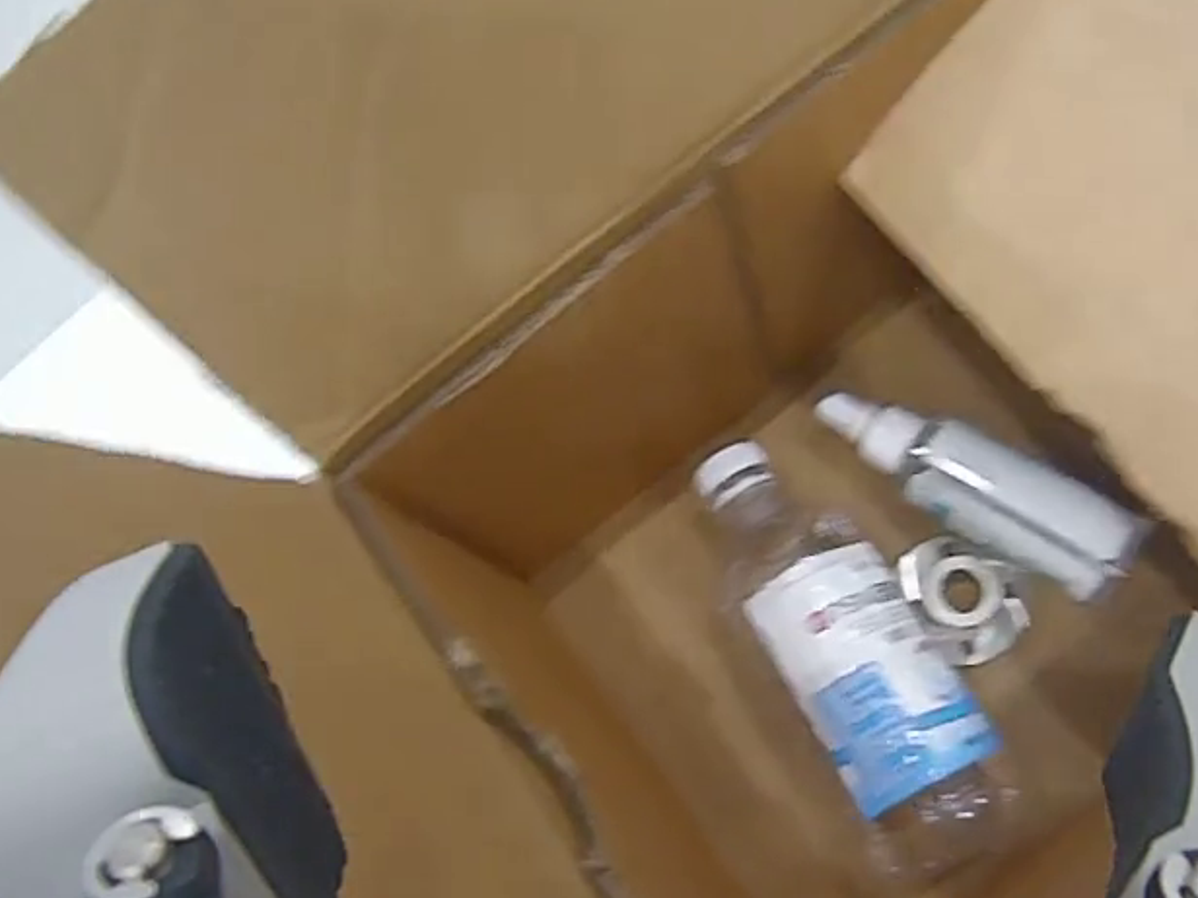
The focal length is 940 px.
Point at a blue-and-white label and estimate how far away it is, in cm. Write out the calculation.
Position in the image: (899, 720)
Endpoints: (805, 561), (934, 783)
Size in pixels = √((934 − 805)² + (783 − 561)²) = 257 px
True size ≈ 9.2 cm
Depth = focal length × true size ÷ size in pixels = 940 × 9.2 ÷ 257 = 33.6 cm
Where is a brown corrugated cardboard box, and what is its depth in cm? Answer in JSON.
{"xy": [475, 129], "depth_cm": 24.7}
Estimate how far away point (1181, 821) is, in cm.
9.2
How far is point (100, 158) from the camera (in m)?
0.216
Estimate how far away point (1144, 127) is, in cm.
27.3
